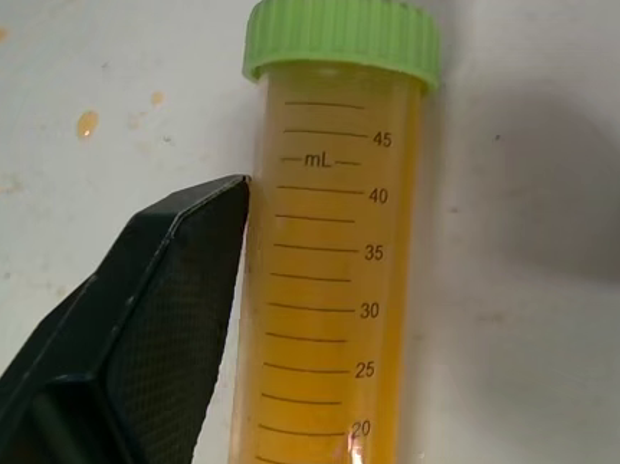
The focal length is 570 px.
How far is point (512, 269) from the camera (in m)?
0.104
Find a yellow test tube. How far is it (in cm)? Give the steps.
Pixel: (327, 286)
Edges: (247, 244), (408, 251)
Size in the image = √((408 − 247)² + (251 − 244)²) = 161 px
Actual size ≈ 2.8 cm
Distance from the camera = focal length × actual size / size in the image = 570 × 2.8 / 161 = 9.9 cm
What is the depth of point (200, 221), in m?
0.077
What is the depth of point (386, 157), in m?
0.096
